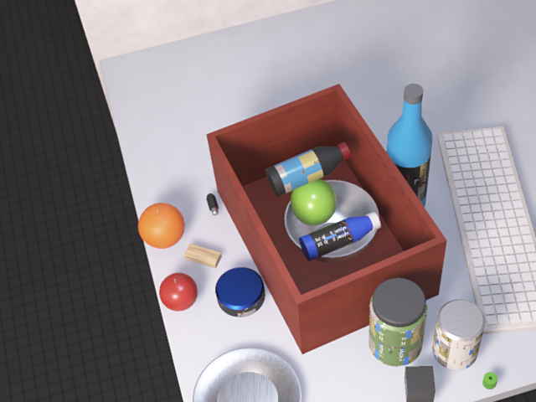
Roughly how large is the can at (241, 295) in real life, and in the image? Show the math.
Actual size ≈ 8.6 cm
Edge pixels: (234, 268), (246, 315)
Size in the image = √((246 − 234)² + (315 − 268)²) = 49 px
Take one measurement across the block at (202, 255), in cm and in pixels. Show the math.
Actual size ≈ 6.5 cm
Edge pixels: (186, 250), (219, 261)
Size in the image = √((219 − 186)² + (261 − 250)²) = 35 px
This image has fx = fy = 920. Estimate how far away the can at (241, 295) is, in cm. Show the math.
Depth = focal length × actual size / size in the image = 920 × 8.6 / 49 = 161.5 cm
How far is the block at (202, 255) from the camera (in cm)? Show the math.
Depth = focal length × actual size / size in the image = 920 × 6.5 / 35 = 170.9 cm
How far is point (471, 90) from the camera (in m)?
1.864
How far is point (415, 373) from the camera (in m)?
1.465
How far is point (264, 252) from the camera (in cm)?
151.8
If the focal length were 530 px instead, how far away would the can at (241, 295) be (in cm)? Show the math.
Depth = focal length × actual size / size in the image = 530 × 8.6 / 49 = 93.0 cm
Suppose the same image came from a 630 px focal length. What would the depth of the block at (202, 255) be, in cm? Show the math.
Depth = focal length × actual size / size in the image = 630 × 6.5 / 35 = 117.0 cm
